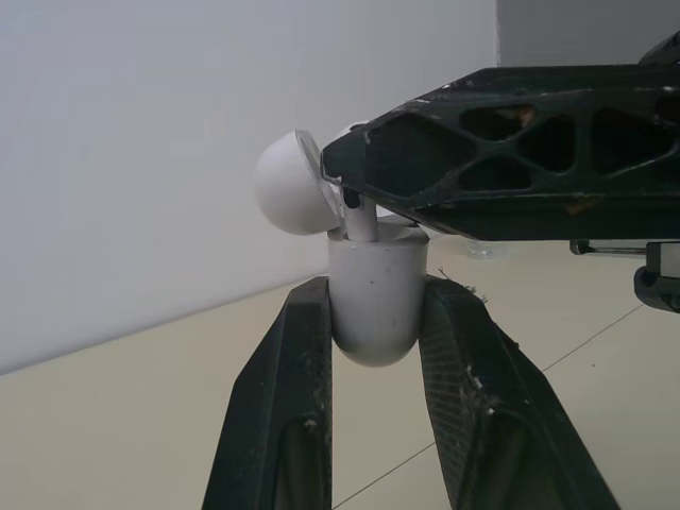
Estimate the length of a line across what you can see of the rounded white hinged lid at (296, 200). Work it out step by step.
Physical size ≈ 1.9 cm
Edge pixels: (275, 141), (309, 234)
Size in the image = sqrt((309 - 275)^2 + (234 - 141)^2) = 99 px
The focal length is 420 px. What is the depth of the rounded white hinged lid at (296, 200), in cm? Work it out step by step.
Distance from the camera = focal length * physical size / size in the image = 420 * 1.9 / 99 = 8.1 cm
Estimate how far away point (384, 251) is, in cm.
7.9
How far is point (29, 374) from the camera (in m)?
0.48
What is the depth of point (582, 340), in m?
0.41
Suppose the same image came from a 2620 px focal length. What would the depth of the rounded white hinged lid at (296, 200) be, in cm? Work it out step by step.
Distance from the camera = focal length * physical size / size in the image = 2620 * 1.9 / 99 = 50.3 cm
